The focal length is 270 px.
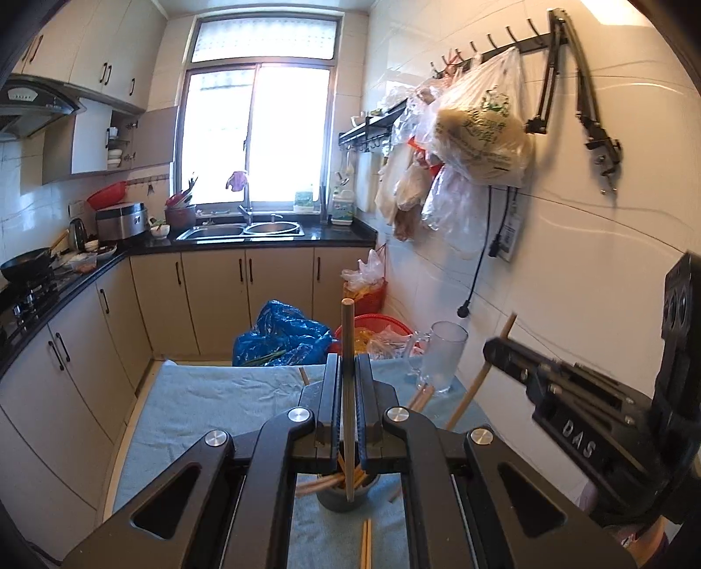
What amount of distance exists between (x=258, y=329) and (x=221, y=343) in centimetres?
74.4

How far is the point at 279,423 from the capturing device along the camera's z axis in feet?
0.24

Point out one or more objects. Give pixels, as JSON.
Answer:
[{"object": "cup", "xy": [346, 495]}]

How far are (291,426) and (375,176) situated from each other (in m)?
1.46

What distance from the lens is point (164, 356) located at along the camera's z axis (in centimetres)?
144.8

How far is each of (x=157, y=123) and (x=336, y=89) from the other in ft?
4.34

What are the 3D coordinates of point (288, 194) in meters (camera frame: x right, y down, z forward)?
(-0.436, -0.714, 1.858)

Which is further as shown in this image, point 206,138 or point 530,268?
point 206,138

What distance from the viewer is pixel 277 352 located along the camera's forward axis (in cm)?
86.0

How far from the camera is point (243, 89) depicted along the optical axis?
4.777 ft

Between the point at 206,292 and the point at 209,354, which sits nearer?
the point at 206,292

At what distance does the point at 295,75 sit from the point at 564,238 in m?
2.03

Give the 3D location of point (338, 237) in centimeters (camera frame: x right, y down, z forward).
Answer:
(-5.6, -30.8, 150.8)

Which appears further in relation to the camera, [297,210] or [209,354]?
[297,210]

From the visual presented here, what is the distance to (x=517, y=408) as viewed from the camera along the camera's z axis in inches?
20.91

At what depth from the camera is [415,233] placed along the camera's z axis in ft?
3.44

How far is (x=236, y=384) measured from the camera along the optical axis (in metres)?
0.52

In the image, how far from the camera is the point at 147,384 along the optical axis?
1234mm
